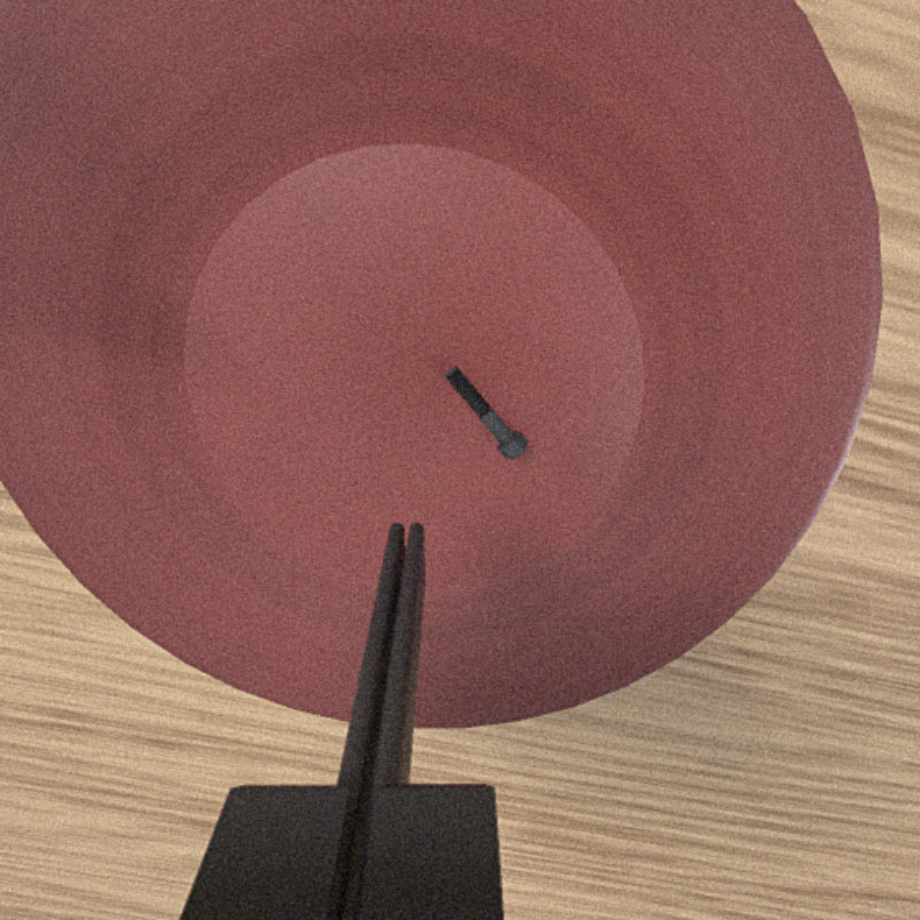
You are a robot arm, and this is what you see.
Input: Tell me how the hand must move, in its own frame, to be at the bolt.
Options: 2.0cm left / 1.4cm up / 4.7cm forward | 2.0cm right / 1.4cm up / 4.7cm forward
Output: 2.0cm right / 1.4cm up / 4.7cm forward
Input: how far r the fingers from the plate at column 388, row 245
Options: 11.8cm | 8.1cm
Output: 8.1cm
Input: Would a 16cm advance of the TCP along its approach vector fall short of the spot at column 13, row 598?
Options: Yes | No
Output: No
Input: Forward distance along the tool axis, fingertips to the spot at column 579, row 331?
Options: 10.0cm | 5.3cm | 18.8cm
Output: 5.3cm
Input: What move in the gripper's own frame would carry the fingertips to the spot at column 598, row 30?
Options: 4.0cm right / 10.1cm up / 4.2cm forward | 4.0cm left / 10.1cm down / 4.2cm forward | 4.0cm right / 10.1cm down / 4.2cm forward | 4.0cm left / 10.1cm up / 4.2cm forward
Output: 4.0cm right / 10.1cm up / 4.2cm forward
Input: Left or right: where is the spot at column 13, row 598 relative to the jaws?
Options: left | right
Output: left
